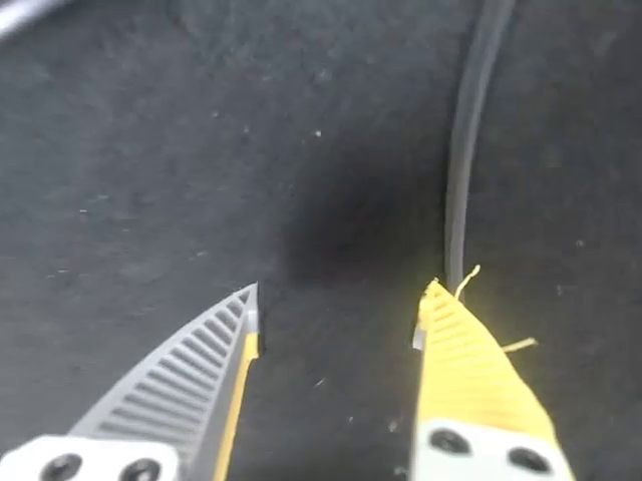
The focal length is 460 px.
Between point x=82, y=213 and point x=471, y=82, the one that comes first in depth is point x=471, y=82.
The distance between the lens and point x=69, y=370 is 162 mm.
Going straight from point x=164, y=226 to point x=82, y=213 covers 21 mm.
